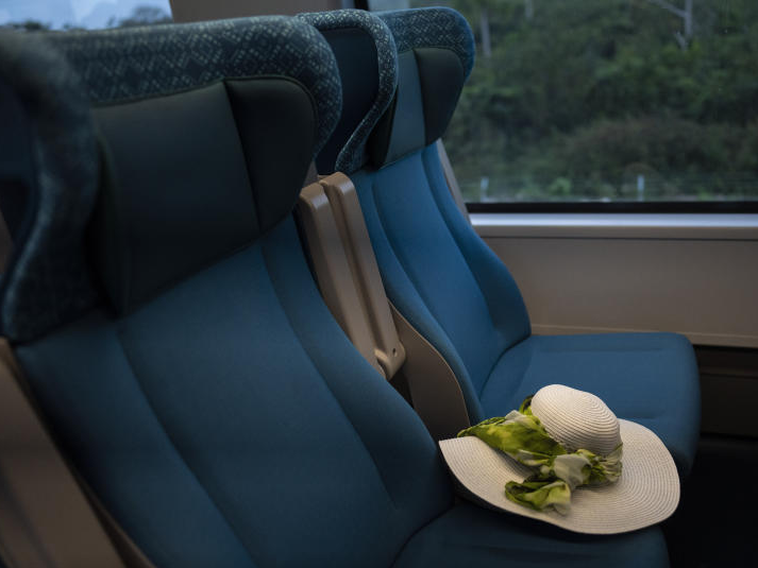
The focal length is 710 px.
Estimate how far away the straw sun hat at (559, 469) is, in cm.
111.3
